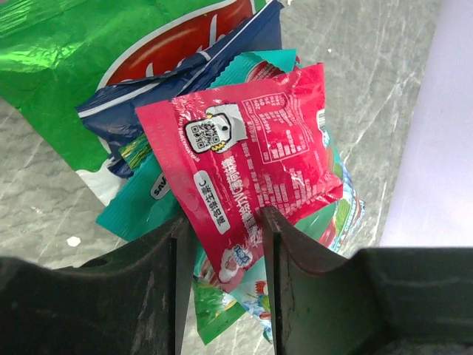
1. Swinging the camera right or left: which one points it more at the blue packet located at (107, 114)?
left
2. In a mirror-image copy of this photo, is the blue packet located at (107, 114) to the right or left of the small red packet located at (239, 149)?
right
